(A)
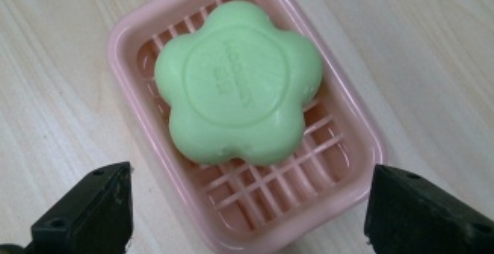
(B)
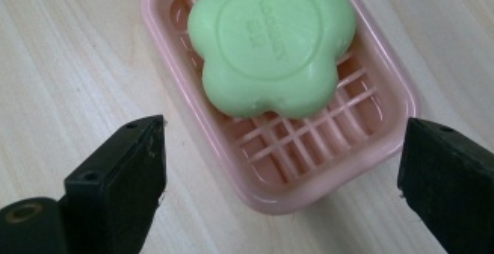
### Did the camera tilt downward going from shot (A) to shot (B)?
yes

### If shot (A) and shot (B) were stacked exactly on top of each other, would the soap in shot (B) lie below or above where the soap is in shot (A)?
above

